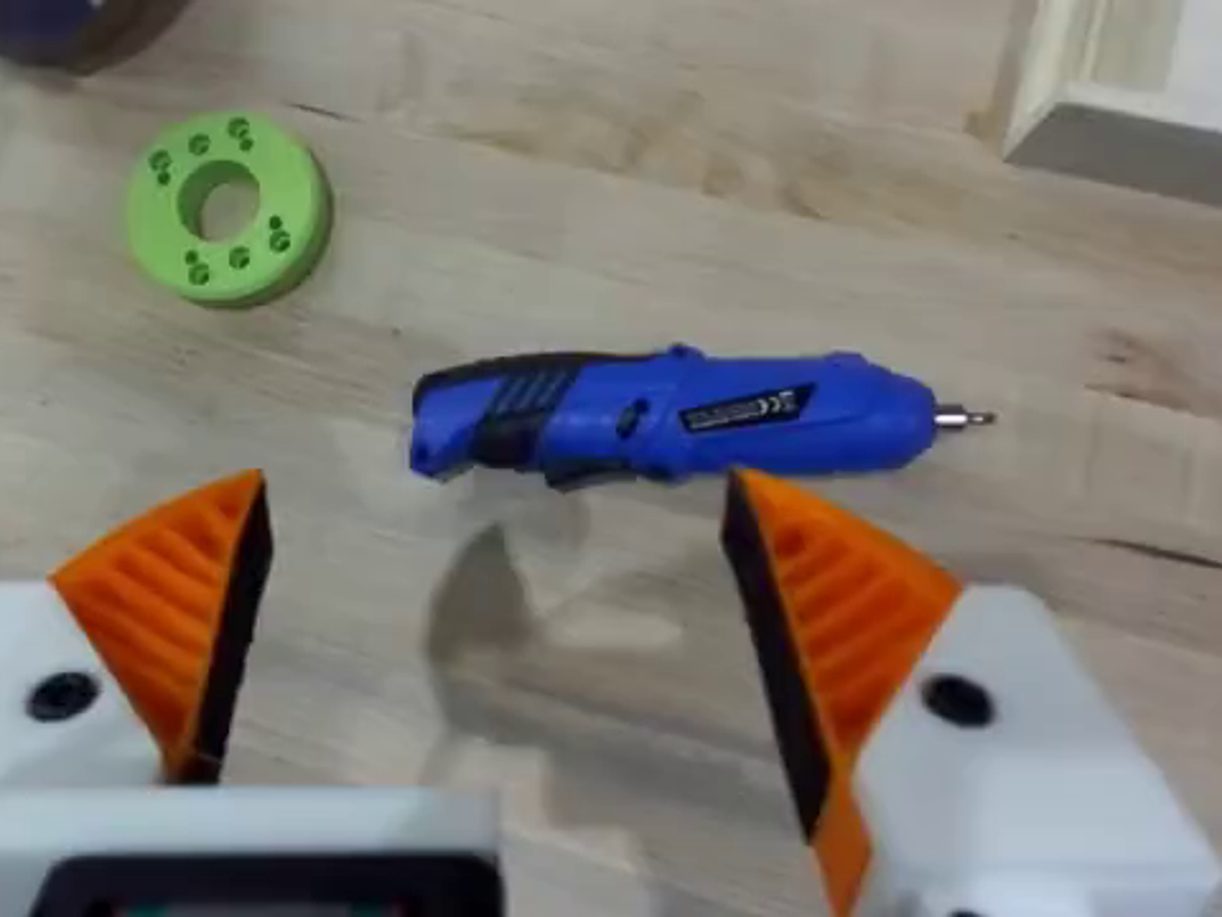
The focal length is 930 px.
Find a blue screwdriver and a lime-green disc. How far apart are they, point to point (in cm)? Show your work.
Blue screwdriver: pixel (668, 416), depth ≈ 35.4 cm
Lime-green disc: pixel (232, 271), depth ≈ 40.5 cm
Offset across the image ≈ 19.0 cm
Depth offset = 40.5 − 35.4 = 5.1 cm
Straight-line distance = √(offset across the image² + depth offset²) = √(19.0² + 5.1²) = 19.7 cm
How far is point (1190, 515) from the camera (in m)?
0.368
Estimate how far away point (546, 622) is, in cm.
39.0
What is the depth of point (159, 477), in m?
0.418
